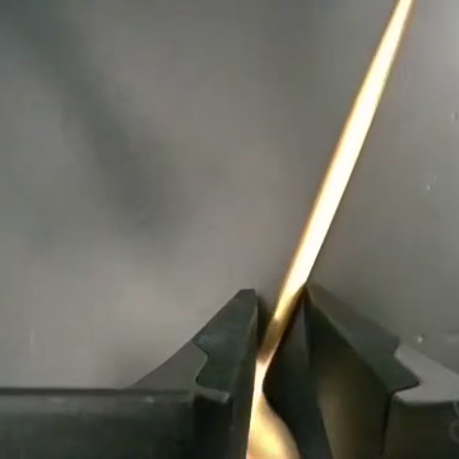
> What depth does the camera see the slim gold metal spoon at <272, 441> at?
About 3.8 inches.
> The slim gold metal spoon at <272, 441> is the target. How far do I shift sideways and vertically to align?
Left by 0.1 inches, down by 0.9 inches.
